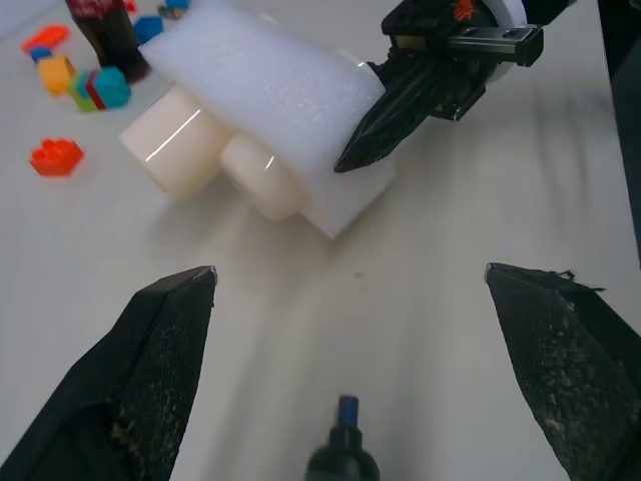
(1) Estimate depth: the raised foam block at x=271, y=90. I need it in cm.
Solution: ~18.3 centimetres.
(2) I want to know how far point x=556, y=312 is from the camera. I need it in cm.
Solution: ~7.2 centimetres.
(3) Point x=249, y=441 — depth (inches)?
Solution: ~7.9 inches.
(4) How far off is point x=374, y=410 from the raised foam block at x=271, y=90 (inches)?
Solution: ~6.7 inches.
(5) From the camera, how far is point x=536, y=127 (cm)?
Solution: ~32.5 centimetres.
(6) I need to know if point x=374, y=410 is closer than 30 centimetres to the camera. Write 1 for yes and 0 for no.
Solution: 1
